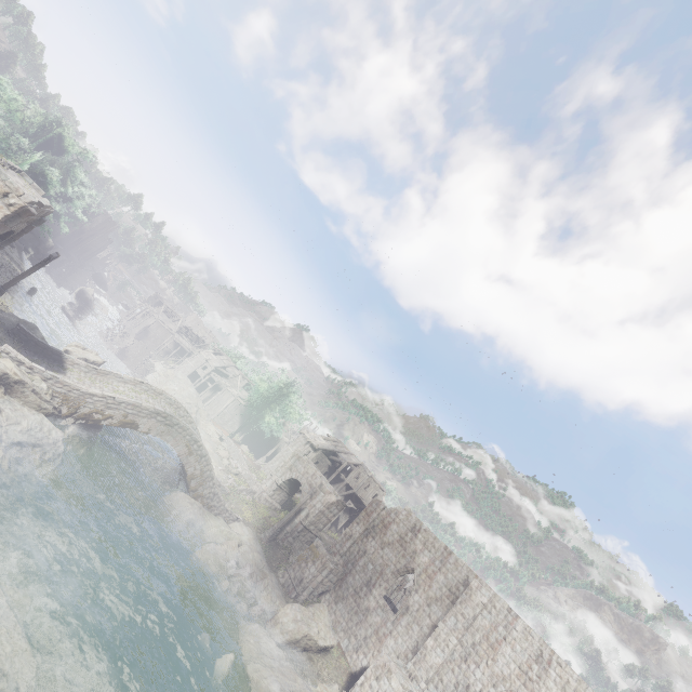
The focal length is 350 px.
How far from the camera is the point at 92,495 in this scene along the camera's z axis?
61.3 ft

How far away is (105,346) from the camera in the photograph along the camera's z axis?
4897 centimetres

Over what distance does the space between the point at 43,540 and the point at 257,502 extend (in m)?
22.0

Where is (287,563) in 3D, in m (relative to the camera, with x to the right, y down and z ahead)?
(-4.69, 17.36, 27.56)

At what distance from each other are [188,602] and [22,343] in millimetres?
17238

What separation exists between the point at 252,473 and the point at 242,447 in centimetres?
1065

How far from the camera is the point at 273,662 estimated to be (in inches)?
707

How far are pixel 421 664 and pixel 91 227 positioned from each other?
96.0 meters

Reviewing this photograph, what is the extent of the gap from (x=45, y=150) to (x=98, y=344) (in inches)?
900

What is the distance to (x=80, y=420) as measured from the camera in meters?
19.8

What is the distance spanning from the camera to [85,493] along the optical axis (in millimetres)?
18250

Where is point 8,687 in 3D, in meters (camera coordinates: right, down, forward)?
(-9.01, 9.10, 9.23)

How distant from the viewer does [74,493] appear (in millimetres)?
17500

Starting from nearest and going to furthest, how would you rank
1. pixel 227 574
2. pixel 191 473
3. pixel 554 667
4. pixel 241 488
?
pixel 554 667 < pixel 227 574 < pixel 191 473 < pixel 241 488

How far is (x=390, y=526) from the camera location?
27.7 m

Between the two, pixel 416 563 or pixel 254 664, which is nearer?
pixel 254 664

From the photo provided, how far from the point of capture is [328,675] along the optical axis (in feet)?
67.1

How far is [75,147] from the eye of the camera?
37.8 meters

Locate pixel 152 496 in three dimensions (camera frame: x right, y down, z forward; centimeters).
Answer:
(-1324, 1035, 2373)

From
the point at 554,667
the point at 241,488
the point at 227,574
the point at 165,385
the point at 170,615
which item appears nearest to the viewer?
the point at 170,615

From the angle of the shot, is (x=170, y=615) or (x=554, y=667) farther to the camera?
(x=554, y=667)

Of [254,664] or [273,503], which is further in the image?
[273,503]

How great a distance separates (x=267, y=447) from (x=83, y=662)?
1921 inches
